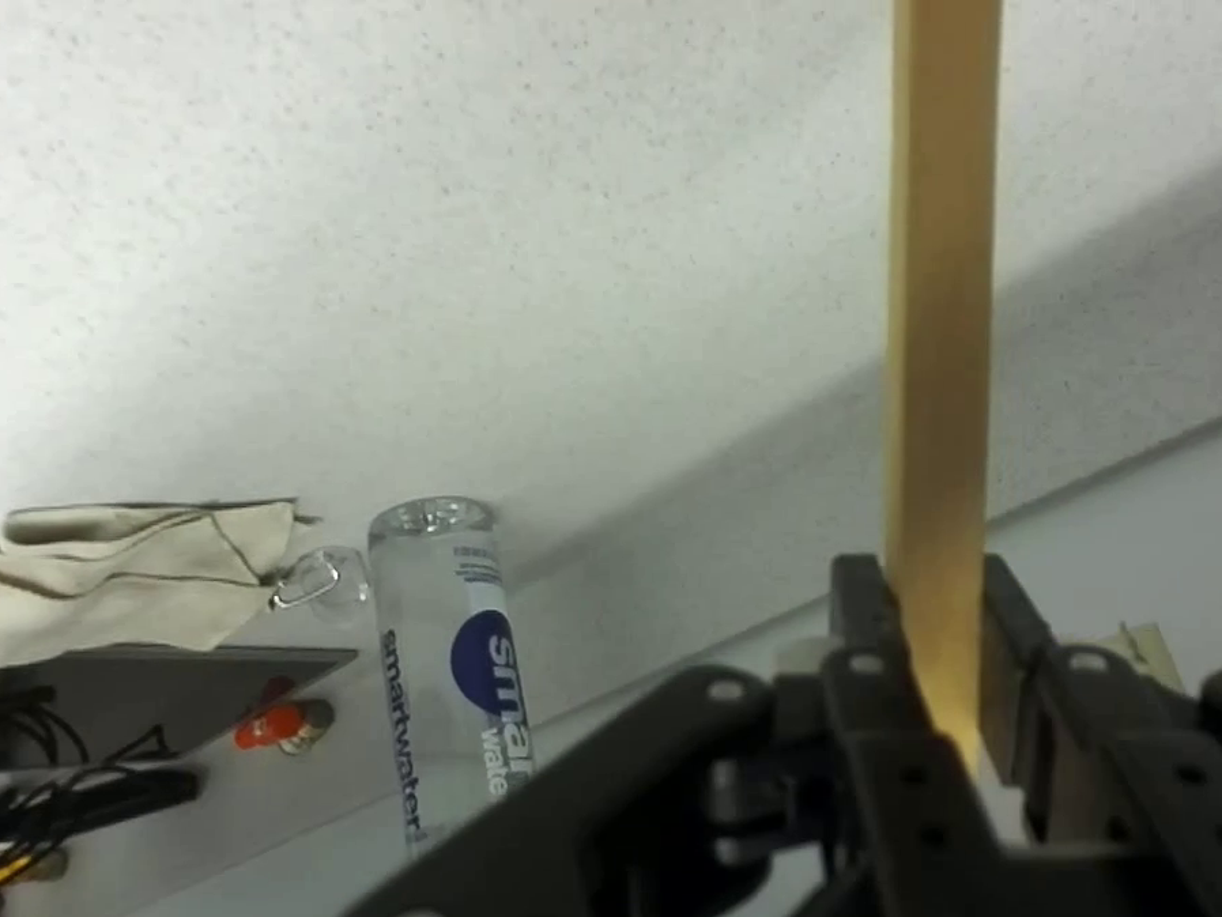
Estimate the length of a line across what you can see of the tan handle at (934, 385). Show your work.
Actual size ≈ 1.5 cm
Edges: (887, 385), (990, 387)
Size in the image = sqrt((990 - 887)^2 + (387 - 385)^2) = 103 px
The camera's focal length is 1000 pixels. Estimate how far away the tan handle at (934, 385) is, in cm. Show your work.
Depth = focal length * actual size / size in the image = 1000 * 1.5 / 103 = 14.6 cm
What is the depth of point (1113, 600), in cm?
51.6
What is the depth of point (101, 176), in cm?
31.7
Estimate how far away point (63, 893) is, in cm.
124.2
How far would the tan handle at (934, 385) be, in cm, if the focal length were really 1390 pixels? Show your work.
Depth = focal length * actual size / size in the image = 1390 * 1.5 / 103 = 20.2 cm
